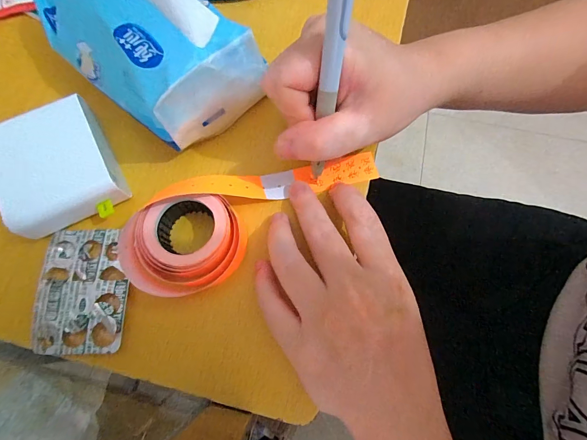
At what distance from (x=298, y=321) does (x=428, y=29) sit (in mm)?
1124

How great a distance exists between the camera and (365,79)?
0.178 metres

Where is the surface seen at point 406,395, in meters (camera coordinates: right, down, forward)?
(0.065, 0.102, 0.179)

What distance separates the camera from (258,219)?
0.223m

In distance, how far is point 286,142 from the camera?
18.7cm

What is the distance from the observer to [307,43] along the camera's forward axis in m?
0.169

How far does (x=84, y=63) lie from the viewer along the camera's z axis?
0.215 metres

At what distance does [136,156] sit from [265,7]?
167 mm

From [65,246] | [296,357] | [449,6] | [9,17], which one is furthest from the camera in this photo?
[449,6]

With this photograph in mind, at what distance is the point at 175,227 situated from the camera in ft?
0.718

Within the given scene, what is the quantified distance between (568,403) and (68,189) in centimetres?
38.7

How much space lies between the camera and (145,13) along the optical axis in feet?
0.592

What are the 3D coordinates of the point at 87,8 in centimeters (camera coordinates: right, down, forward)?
(-12.3, -12.6, 19.5)

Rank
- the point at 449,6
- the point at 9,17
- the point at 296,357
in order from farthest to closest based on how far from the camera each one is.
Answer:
the point at 449,6 → the point at 9,17 → the point at 296,357

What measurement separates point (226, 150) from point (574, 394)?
317 millimetres

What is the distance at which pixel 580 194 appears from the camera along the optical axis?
1.006m

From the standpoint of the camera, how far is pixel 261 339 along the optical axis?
0.198 m

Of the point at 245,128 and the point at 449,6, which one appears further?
the point at 449,6

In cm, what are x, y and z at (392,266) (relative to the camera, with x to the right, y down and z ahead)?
(5.6, 2.7, 17.8)

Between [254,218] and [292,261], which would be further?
[254,218]

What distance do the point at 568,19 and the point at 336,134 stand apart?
0.206 metres

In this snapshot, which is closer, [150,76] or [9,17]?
[150,76]

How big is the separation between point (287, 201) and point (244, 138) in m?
0.060
